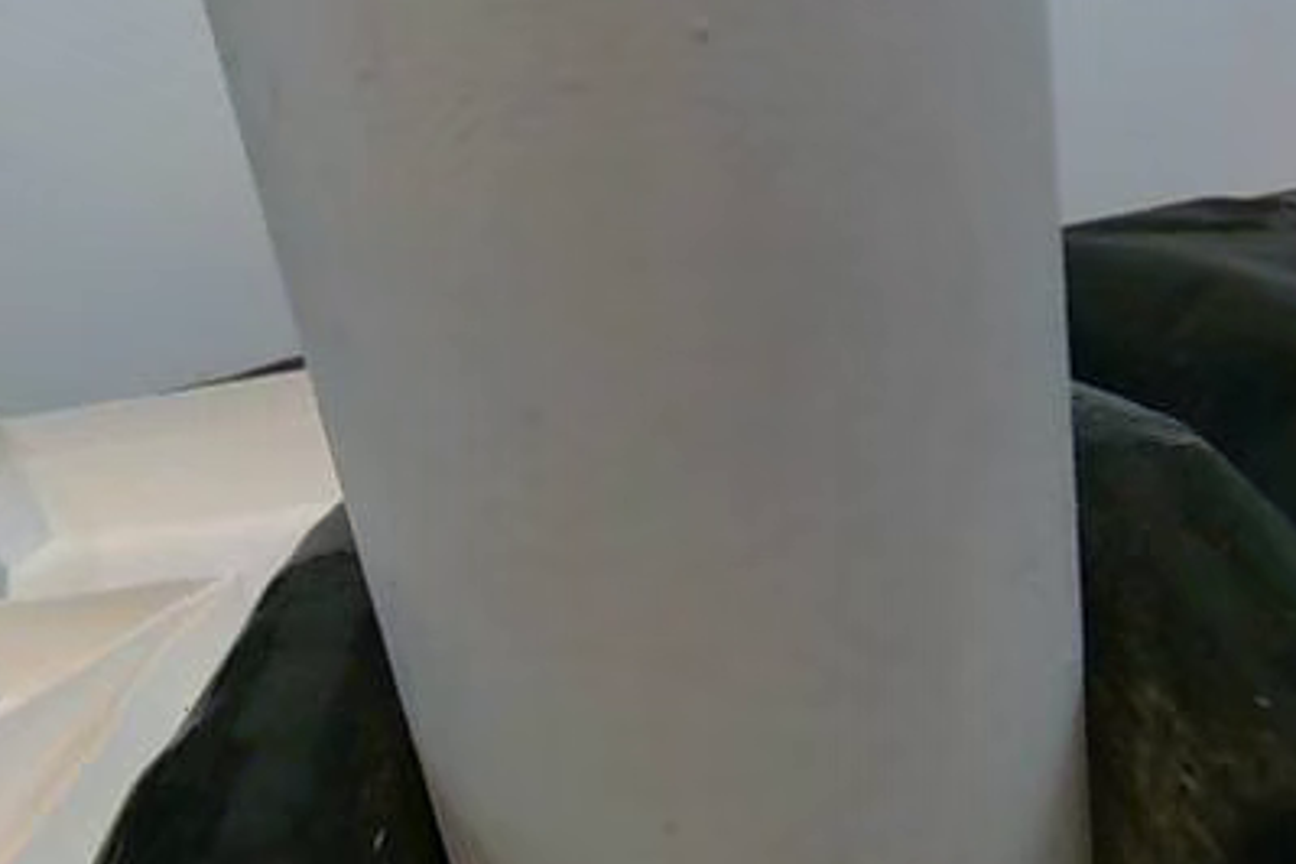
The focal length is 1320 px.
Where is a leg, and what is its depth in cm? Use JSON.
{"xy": [667, 313], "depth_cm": 5.5}
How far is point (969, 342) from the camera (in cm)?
5.7
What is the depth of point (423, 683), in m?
0.064
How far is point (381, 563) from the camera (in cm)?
6.3
